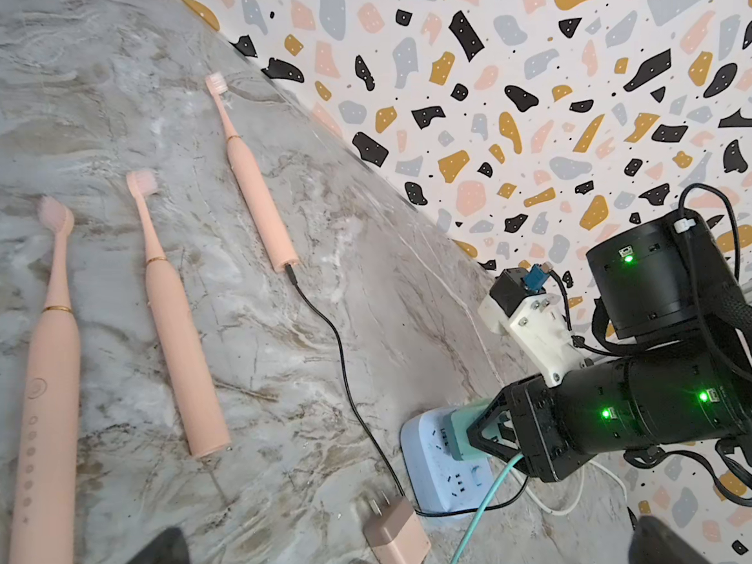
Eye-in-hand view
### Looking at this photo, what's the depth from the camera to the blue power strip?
Around 16.1 inches.

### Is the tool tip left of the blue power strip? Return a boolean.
True

